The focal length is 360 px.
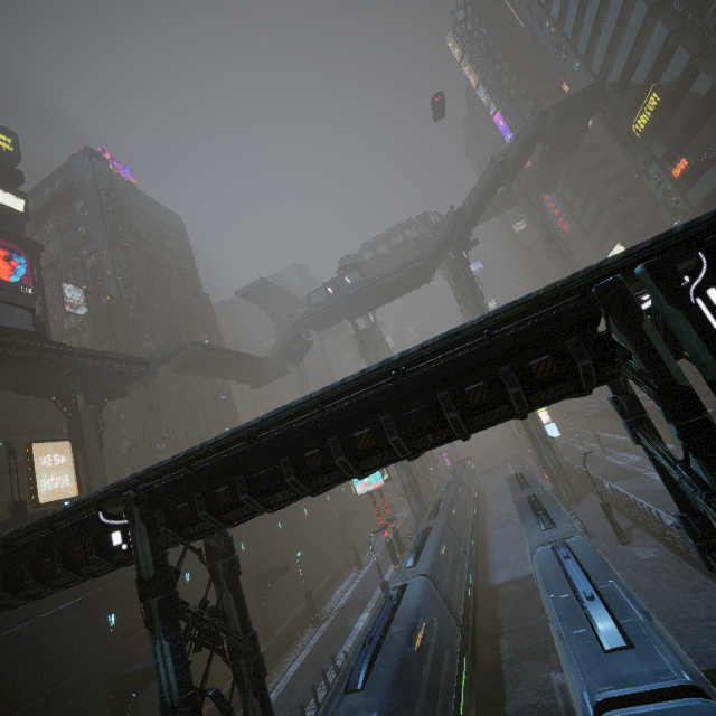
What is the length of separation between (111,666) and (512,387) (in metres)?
25.2

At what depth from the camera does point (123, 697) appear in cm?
1781

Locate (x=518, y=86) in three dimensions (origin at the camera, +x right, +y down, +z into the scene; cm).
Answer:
(2794, -4722, 6231)

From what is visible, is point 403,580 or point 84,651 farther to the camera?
point 84,651

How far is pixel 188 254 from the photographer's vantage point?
62906mm

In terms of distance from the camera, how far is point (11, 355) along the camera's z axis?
21609 mm

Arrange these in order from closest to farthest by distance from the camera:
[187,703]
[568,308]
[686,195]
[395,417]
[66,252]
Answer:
[568,308], [395,417], [187,703], [686,195], [66,252]

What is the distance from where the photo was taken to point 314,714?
15938 mm

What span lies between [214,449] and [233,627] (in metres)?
6.72

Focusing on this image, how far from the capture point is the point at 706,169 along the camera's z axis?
32.1 m

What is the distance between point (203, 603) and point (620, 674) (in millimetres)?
11858

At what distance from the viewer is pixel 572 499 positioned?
33.9 m

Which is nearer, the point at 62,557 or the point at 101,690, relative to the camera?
the point at 62,557

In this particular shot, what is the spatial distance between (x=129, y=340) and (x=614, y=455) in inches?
2334

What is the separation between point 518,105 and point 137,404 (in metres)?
77.1

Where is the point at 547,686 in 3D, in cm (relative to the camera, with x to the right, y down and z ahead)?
(814, 1410, 1538)

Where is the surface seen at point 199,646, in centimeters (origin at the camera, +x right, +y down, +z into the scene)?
(-469, 854, 1061)

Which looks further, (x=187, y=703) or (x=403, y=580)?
(x=403, y=580)

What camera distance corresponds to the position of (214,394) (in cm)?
5097

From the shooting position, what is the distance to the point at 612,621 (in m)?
8.16

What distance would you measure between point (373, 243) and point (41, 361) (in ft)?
182

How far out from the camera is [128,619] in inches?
811

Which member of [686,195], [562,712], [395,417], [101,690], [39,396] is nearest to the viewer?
[395,417]
